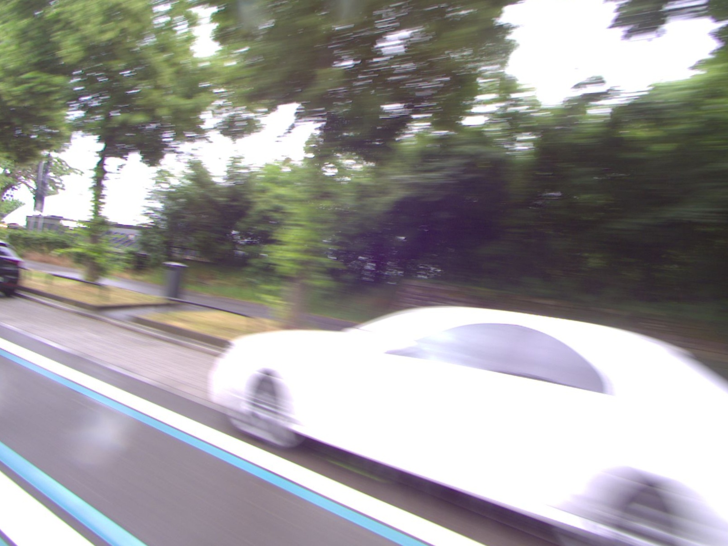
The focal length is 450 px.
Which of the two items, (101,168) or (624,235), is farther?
(101,168)

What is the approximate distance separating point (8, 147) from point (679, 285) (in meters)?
23.0

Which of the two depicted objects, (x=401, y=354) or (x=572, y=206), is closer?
(x=401, y=354)

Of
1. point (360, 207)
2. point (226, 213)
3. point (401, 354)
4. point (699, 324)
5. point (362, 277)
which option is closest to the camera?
point (401, 354)

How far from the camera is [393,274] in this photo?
20502mm

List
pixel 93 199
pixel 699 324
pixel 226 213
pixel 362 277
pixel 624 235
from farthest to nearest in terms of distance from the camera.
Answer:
pixel 226 213 > pixel 362 277 > pixel 93 199 > pixel 624 235 > pixel 699 324

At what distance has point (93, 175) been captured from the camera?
1277 cm

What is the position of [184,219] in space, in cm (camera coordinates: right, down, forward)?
(-749, -214, 1884)

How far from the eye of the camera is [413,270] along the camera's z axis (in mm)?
16110

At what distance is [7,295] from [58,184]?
43958 mm

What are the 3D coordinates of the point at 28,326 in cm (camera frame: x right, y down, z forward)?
(-595, 91, 794)

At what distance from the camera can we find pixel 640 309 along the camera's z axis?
33.5 feet

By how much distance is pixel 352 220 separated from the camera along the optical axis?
53.1 feet

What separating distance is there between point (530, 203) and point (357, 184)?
18.3 feet

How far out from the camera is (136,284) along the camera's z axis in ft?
56.4

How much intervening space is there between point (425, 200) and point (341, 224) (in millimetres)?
4279

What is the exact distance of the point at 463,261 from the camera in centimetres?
1388

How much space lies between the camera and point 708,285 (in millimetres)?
10363

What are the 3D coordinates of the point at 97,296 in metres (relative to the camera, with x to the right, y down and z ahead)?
(-6.95, 0.59, 11.71)

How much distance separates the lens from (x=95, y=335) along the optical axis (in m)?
8.03

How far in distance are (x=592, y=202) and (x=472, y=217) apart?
13.2 feet

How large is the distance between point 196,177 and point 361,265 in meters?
7.36

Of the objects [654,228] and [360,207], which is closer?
[654,228]
